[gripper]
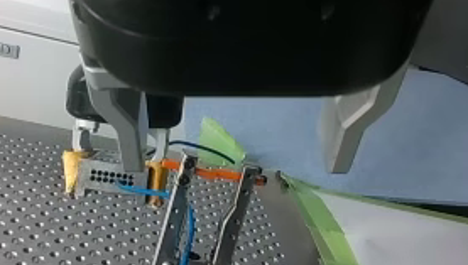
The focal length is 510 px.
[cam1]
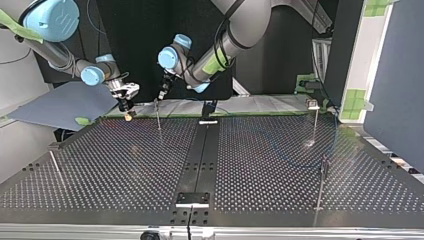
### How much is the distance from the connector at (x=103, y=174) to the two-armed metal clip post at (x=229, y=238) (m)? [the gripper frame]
Estimated: 0.137 m.

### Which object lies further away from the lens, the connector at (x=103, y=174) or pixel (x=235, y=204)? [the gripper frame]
The connector at (x=103, y=174).

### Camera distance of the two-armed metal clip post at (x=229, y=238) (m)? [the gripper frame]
The two-armed metal clip post at (x=229, y=238) sits about 0.206 m away.

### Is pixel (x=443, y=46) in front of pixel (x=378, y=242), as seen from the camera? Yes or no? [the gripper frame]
no

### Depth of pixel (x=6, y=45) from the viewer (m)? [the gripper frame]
The camera is 1.040 m from pixel (x=6, y=45).

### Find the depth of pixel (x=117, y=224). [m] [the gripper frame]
0.460 m.

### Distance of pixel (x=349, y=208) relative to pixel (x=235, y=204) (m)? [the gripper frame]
It comes to 0.493 m.

